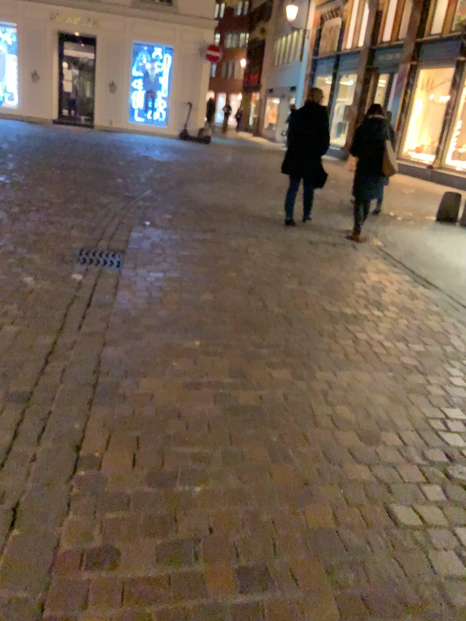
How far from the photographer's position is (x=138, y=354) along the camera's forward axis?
2828mm

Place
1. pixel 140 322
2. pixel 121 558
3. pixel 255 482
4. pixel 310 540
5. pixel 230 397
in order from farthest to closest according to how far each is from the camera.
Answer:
pixel 140 322
pixel 230 397
pixel 255 482
pixel 310 540
pixel 121 558

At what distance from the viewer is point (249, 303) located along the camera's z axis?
3.71m

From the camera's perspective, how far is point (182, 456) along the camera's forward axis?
80.8 inches

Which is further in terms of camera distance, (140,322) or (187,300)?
(187,300)

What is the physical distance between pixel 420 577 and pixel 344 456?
60 cm

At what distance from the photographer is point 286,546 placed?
1.67 m

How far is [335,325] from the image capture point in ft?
11.5

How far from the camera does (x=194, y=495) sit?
1.85 metres

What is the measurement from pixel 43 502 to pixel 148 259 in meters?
2.88

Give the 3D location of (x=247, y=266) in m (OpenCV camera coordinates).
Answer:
(0.13, -0.32, 4.52)

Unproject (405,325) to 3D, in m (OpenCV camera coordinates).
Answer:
(1.24, 0.15, 3.70)

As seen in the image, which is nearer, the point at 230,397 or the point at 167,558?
the point at 167,558

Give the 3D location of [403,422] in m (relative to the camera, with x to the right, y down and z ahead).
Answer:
(0.81, 0.56, 2.46)

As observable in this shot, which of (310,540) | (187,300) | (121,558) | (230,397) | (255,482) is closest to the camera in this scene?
(121,558)

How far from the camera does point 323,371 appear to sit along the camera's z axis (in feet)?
9.37

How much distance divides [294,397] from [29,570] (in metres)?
1.41

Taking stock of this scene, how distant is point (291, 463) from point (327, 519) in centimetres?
31

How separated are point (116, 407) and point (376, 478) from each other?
115 centimetres

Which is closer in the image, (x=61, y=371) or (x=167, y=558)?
(x=167, y=558)

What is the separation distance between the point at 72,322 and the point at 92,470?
137 cm

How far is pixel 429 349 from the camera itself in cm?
334

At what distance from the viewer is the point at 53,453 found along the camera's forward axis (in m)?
2.00
